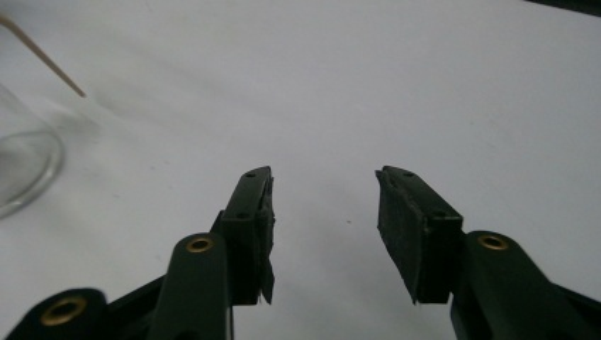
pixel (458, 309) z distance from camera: 6.8 cm
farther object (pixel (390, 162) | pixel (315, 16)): pixel (315, 16)
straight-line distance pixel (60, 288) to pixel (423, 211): 19.1 cm
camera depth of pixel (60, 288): 16.4 cm
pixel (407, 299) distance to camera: 15.3 cm
